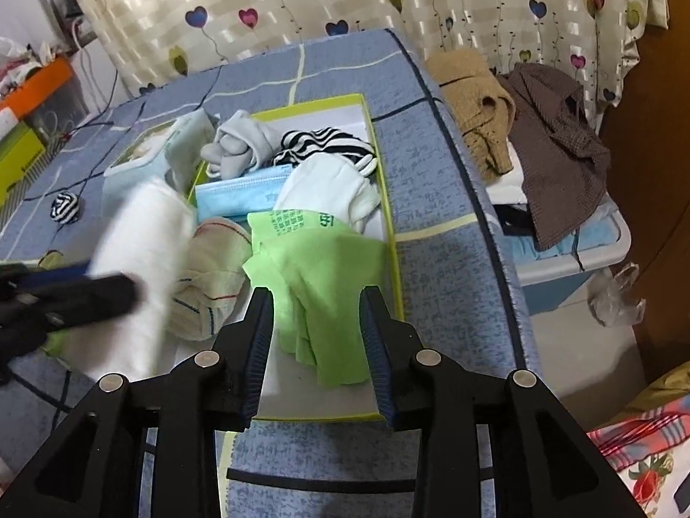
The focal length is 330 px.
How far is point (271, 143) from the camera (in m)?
0.28
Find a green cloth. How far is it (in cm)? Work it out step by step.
Location: (316, 267)
Edge pixels: (303, 363), (320, 213)
Span in pixels = sqrt((320 - 303)^2 + (363 - 213)^2) = 151 px
Physical span: about 8.1 cm
Distance from the camera = focal length * physical span / span in pixels = 330 * 8.1 / 151 = 17.7 cm
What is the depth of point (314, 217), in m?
0.18
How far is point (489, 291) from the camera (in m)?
0.17
